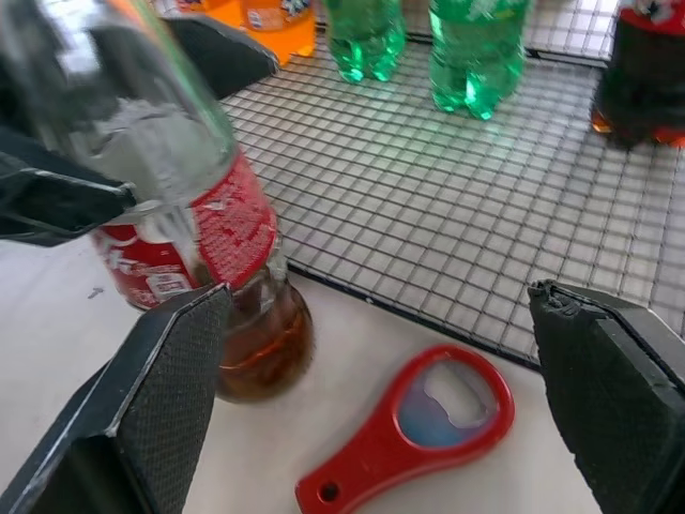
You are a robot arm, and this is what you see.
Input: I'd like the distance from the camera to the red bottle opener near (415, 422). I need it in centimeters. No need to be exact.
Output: 17 centimeters.
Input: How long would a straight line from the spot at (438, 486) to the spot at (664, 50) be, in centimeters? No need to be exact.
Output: 23 centimeters.
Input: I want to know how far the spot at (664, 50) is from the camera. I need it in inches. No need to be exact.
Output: 8 inches.
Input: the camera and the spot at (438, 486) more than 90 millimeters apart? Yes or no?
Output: Yes.
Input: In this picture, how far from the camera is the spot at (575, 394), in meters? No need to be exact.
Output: 0.08 meters.
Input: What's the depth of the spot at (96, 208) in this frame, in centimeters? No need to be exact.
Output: 10 centimeters.
